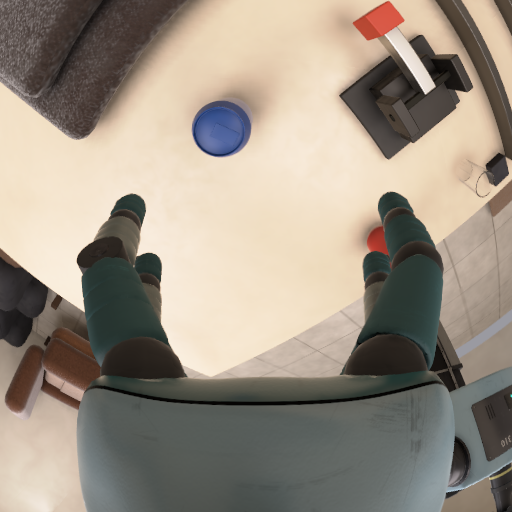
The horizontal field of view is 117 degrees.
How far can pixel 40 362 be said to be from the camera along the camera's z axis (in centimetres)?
125.5

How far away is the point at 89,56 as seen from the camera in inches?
7.07

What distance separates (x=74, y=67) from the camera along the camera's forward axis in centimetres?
18.4

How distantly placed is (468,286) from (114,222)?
2.46 m

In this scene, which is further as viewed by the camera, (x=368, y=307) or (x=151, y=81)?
(x=151, y=81)

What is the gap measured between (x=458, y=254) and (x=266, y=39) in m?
1.89

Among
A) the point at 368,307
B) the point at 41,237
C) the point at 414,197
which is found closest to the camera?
the point at 368,307

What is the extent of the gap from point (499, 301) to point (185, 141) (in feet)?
10.52

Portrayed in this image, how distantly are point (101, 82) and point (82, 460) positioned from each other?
334 millimetres

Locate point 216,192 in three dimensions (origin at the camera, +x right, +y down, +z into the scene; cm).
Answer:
(-6.0, -9.6, 37.0)

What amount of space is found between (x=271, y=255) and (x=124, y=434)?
42.0 centimetres

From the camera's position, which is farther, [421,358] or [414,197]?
[414,197]

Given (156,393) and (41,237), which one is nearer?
(156,393)

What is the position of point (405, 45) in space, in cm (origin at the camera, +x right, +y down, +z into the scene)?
(15.9, -22.4, 16.6)

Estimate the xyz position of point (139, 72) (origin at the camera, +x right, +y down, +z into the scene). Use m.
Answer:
(-0.158, -0.249, 0.252)

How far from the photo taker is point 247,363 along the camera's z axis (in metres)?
2.22

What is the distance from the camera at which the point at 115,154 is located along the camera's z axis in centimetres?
32.4

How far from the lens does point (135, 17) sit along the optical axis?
0.16m

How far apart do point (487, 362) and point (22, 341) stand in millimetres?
5632

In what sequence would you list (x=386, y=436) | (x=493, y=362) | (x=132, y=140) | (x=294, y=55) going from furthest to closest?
(x=493, y=362) → (x=132, y=140) → (x=294, y=55) → (x=386, y=436)

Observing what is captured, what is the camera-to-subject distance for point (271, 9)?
205 millimetres

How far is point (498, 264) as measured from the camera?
1.48m

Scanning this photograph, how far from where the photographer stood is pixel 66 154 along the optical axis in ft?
1.03
